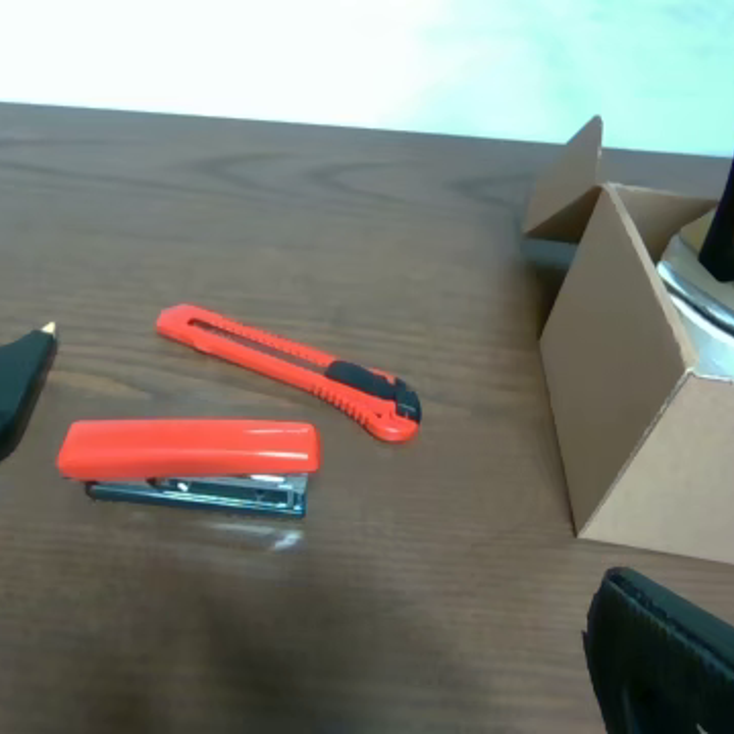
- Is the target, the red stapler @ column 219, row 465, left or right of where the fingers are?
- Left.
- Check: the red box cutter @ column 368, row 394 lies to the left of the end effector? Return a boolean.
- False
- What is the remaining forward travel for the fingers to reach the red box cutter @ column 368, row 394 (mm)?
- About 211 mm.
